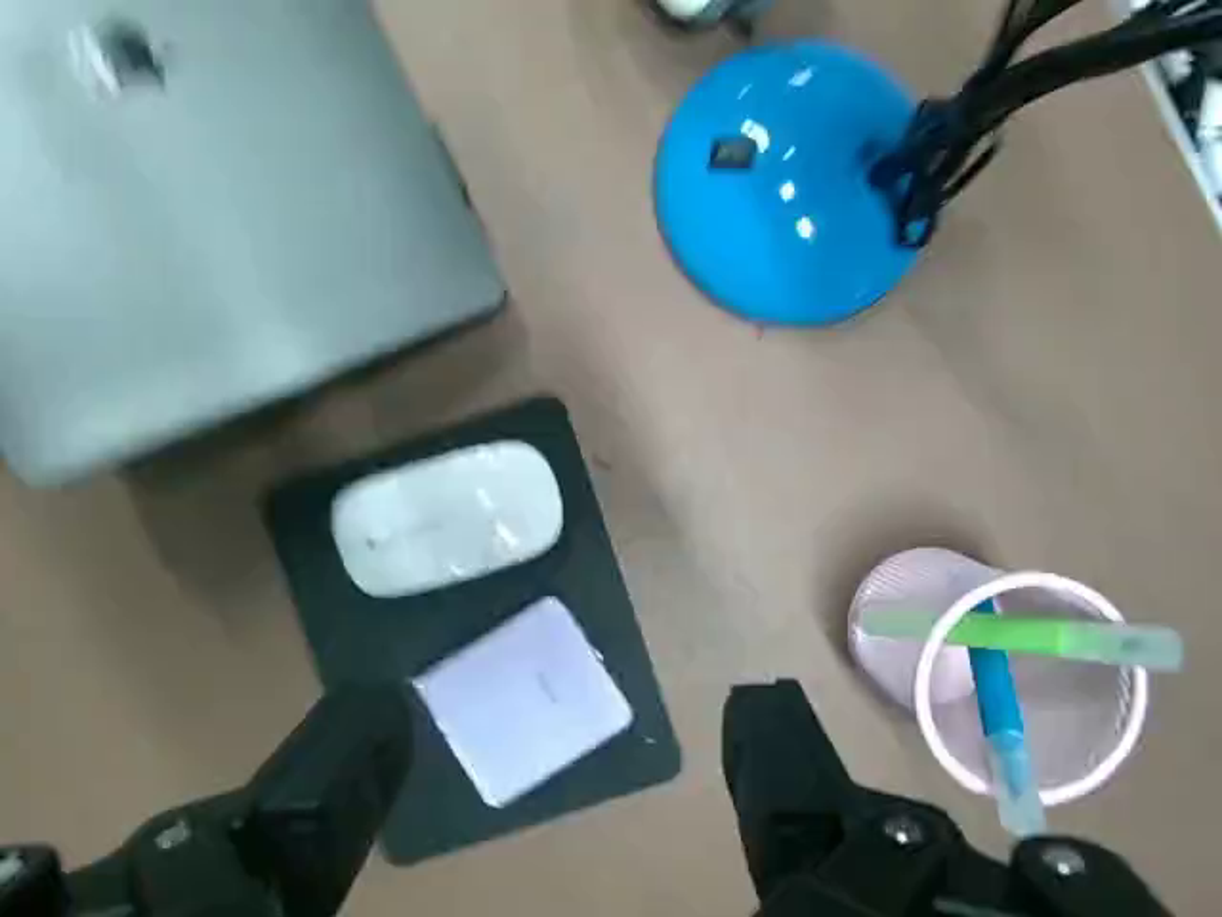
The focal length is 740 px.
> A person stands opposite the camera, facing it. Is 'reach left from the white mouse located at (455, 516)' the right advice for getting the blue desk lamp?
Yes
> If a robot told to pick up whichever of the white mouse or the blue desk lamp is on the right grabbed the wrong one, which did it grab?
The white mouse
